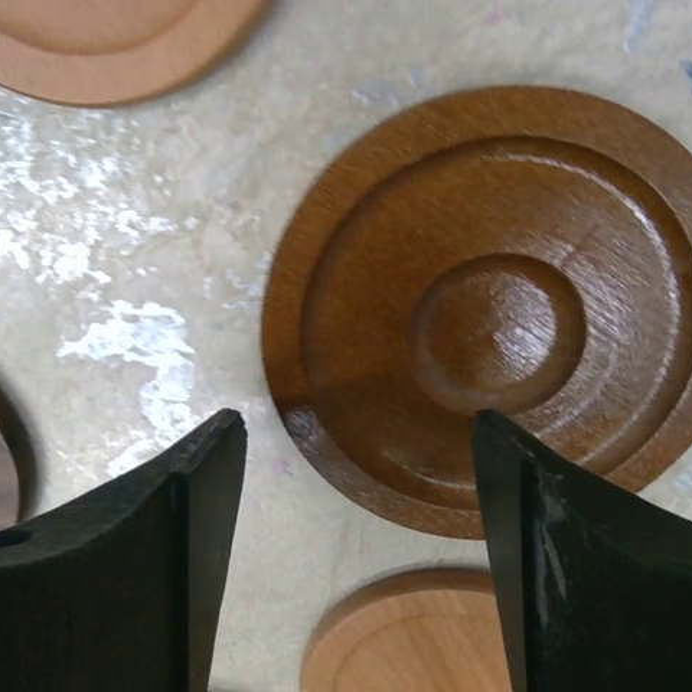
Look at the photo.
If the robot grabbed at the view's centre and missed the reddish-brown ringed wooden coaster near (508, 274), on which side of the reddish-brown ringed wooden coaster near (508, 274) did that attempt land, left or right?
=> Left.
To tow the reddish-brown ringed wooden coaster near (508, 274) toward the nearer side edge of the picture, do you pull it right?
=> Yes.
